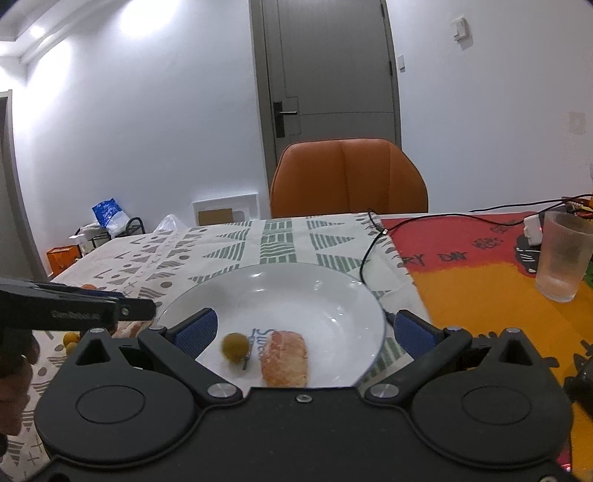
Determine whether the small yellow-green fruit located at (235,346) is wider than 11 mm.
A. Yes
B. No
A
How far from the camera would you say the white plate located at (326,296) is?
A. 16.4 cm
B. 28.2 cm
B
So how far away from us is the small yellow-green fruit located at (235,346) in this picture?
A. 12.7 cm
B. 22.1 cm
B
